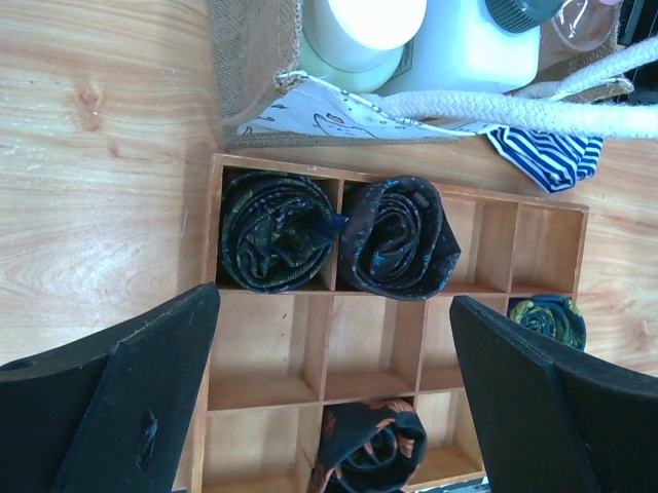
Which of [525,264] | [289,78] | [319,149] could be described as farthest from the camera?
[525,264]

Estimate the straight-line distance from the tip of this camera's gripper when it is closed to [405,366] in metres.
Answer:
0.219

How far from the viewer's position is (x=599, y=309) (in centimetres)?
47.3

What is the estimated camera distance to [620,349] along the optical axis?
1.629 feet

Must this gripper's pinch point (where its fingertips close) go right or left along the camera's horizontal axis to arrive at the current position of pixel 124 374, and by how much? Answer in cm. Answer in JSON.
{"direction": "left", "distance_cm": 4.5}

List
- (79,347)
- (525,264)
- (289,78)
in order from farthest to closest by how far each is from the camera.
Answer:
(525,264), (289,78), (79,347)

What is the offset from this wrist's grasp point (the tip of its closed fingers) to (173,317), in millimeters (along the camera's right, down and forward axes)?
(-44, 0, -39)

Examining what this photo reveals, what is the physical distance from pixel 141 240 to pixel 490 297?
0.954 ft

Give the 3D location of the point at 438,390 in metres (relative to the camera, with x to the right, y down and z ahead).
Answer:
(0.087, 0.119, 0.337)

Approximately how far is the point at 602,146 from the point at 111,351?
520 mm

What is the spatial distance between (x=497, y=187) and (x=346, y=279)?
20.7 centimetres

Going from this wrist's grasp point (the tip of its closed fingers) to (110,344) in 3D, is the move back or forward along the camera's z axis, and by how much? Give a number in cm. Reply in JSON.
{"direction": "back", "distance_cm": 6.0}

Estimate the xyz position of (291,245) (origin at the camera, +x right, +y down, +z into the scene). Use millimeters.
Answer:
(-30, -3, 278)

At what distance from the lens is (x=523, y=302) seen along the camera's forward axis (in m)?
0.356

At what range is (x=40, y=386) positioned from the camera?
0.202 feet

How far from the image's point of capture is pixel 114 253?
279mm

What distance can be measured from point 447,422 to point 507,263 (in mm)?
174

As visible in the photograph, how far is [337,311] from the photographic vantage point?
1.130ft

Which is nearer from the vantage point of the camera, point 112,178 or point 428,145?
point 112,178

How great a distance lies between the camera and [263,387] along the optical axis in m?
0.311

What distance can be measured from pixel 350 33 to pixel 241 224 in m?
0.132

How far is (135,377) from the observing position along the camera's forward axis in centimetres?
9.0

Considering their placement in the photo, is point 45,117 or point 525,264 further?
point 525,264

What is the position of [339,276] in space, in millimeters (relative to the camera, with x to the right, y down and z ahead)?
(3, 19, 295)

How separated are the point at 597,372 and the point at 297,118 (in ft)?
0.654

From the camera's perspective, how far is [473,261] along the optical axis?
39.1 cm

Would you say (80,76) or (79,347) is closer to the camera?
(79,347)
